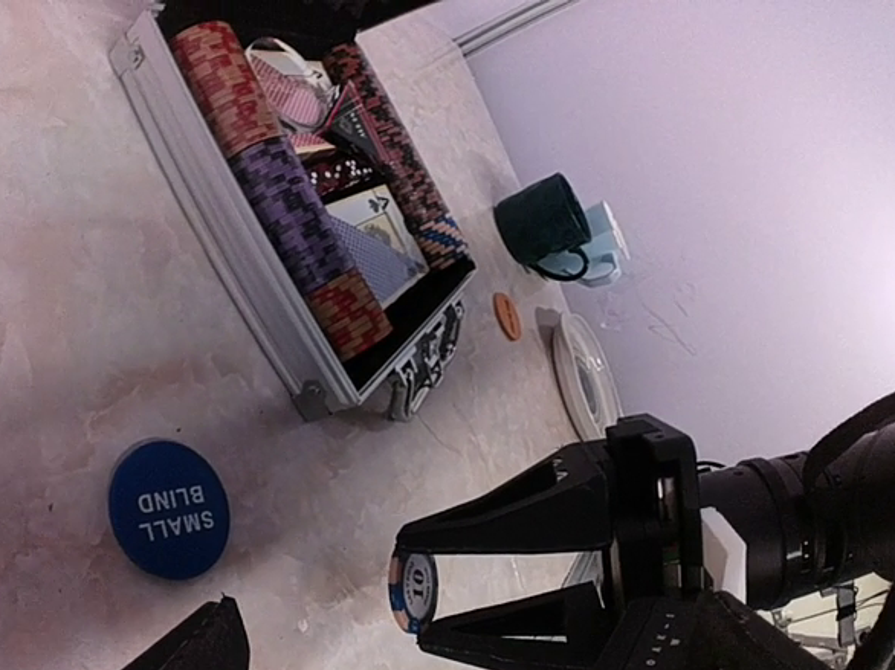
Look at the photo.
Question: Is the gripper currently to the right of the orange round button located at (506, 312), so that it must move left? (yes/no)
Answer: No

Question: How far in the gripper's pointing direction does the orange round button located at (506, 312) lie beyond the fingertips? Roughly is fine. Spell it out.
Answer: Forty-three centimetres

